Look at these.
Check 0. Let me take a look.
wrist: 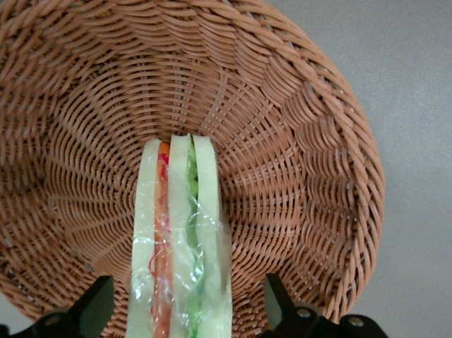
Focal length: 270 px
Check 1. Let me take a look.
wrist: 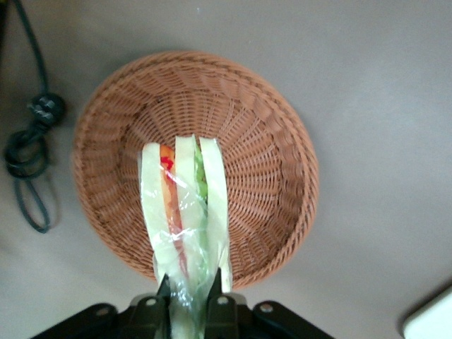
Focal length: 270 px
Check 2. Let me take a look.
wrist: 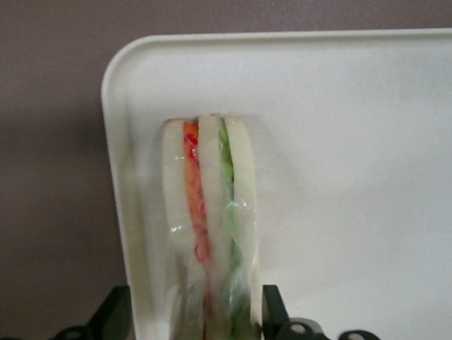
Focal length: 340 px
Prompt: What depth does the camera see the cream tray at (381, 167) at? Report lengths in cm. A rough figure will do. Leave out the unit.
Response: 23

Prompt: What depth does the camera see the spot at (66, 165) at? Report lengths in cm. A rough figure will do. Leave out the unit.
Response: 21

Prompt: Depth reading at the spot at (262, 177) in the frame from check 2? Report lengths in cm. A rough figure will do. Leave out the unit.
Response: 22

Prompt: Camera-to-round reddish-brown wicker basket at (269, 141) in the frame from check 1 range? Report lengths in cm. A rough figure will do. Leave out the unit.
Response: 33

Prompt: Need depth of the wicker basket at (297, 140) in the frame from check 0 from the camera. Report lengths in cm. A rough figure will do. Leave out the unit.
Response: 19

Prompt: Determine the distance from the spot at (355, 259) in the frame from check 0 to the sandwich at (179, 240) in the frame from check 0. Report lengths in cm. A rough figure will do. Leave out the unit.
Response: 11

